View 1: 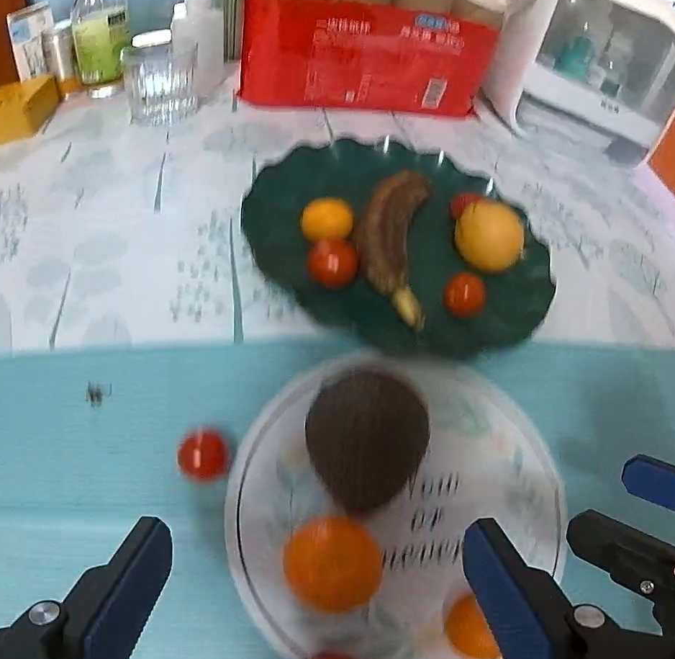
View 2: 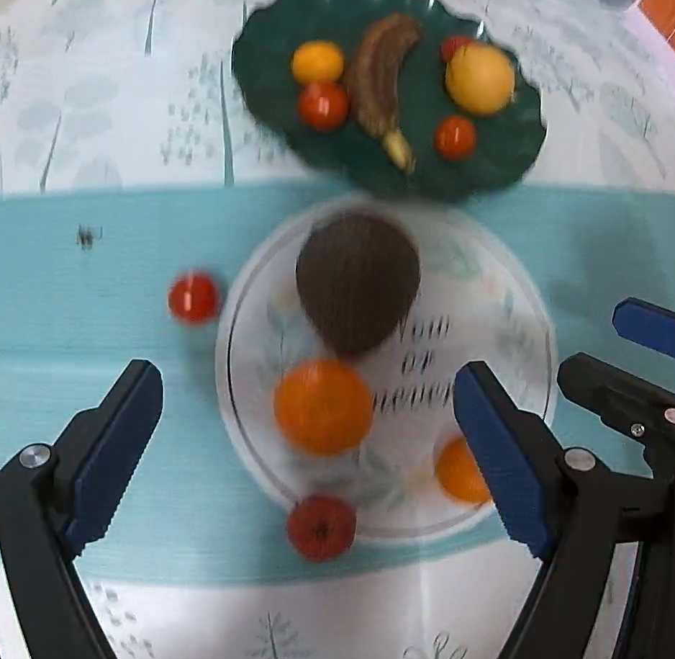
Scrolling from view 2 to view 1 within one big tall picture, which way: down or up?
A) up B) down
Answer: A
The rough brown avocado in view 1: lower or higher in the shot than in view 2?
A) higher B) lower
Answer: B
